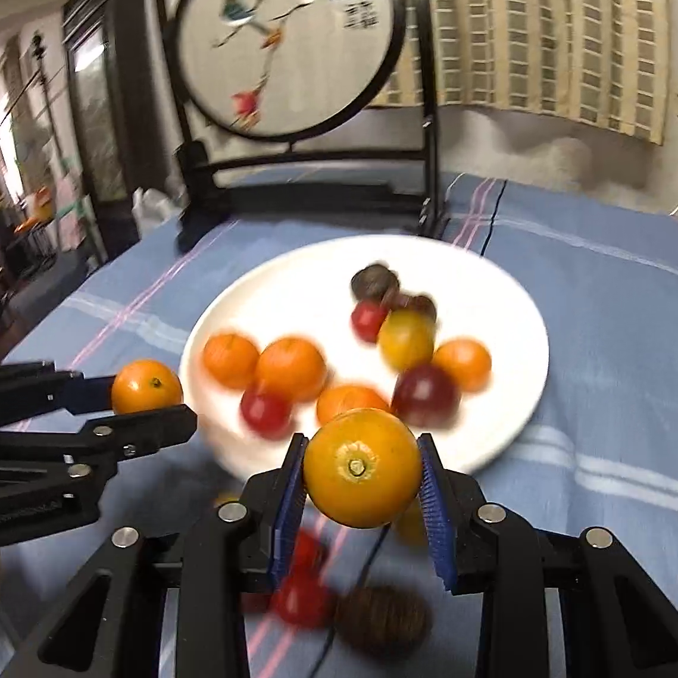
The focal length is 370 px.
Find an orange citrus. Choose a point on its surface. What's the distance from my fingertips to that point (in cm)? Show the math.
Where the fingertips would meet: pixel (366, 452), depth ≈ 12.9 cm
Orange citrus: pixel (362, 460), depth ≈ 9.4 cm
Forward = object depth - fingertip depth = 9.4 - 12.9 = -3.5 cm
Right of the fingertips ≈ -0.1 cm
Down from the fingertips ≈ -0.8 cm
Straight-line distance = √(forward² + right² + down²) = √((-3.5)² + (-0.1)² + (-0.8)²) = 3.6 cm
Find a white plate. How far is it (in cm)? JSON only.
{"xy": [300, 293], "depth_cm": 32.7}
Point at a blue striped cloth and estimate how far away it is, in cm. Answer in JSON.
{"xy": [670, 433], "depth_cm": 18.6}
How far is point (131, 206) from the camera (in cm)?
130.4
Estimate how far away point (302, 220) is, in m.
0.471
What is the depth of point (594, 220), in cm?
41.9
